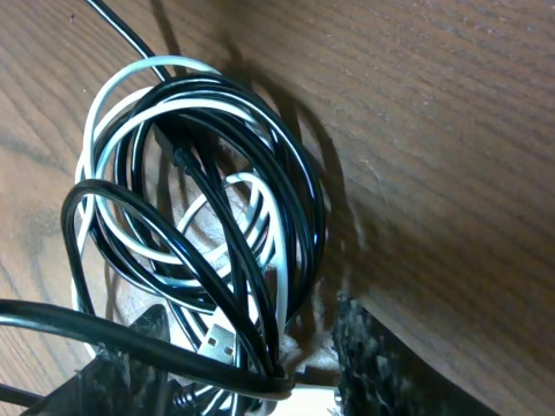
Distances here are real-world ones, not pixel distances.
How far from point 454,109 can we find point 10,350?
0.233m

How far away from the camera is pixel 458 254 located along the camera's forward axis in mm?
111

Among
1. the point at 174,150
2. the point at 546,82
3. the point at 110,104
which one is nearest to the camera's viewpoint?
the point at 546,82

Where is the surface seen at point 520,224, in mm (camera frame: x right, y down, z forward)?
(64, 4, 106)

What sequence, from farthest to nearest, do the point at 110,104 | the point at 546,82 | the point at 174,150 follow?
the point at 110,104 > the point at 174,150 > the point at 546,82

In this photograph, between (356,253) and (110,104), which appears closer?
(356,253)

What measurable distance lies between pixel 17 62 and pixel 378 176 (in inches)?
7.53

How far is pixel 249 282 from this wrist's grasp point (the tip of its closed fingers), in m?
0.016

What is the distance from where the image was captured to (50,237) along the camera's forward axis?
17.5 cm

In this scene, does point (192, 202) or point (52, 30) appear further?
point (52, 30)

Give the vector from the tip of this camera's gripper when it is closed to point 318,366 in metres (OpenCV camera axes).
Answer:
(0.016, -0.007, -0.029)

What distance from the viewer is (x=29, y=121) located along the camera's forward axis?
0.591ft

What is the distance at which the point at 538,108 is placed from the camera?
0.104 meters

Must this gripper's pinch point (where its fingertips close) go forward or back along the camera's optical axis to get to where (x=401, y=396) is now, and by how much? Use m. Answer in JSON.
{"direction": "back", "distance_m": 0.037}

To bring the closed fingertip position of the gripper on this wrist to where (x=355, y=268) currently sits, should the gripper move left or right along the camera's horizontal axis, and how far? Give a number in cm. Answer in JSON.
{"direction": "right", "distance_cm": 3.4}

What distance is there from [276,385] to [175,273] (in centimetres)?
5.3

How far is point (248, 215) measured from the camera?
0.126m

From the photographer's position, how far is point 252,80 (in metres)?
0.134

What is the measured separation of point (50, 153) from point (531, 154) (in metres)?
0.192

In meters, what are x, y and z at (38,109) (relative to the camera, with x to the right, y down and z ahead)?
(-0.120, -0.050, 0.177)

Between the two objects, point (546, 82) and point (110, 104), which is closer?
point (546, 82)

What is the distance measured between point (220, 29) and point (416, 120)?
0.258ft

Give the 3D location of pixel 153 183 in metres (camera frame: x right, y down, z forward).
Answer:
(-0.052, -0.010, 0.151)

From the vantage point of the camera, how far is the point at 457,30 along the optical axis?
0.364 feet

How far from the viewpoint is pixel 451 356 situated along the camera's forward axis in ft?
0.367

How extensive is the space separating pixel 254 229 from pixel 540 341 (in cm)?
8.3

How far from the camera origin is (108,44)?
160 mm
